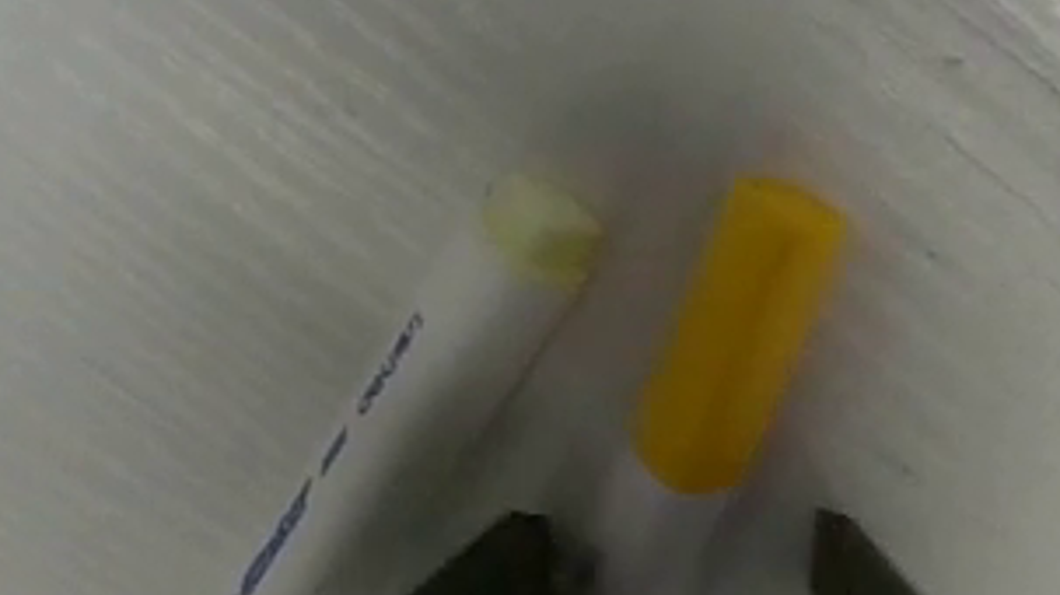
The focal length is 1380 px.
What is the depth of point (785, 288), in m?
0.133
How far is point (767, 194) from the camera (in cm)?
13.2
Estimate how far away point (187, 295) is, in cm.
14.1
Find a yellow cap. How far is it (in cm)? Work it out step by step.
Position in the image: (771, 260)
Endpoints: (675, 486), (799, 189)
Size in pixels = √((799 - 675)² + (486 - 189)²) = 322 px
True size ≈ 3.3 cm
Depth = focal length · true size / size in pixels = 1380 · 3.3 / 322 = 14.1 cm
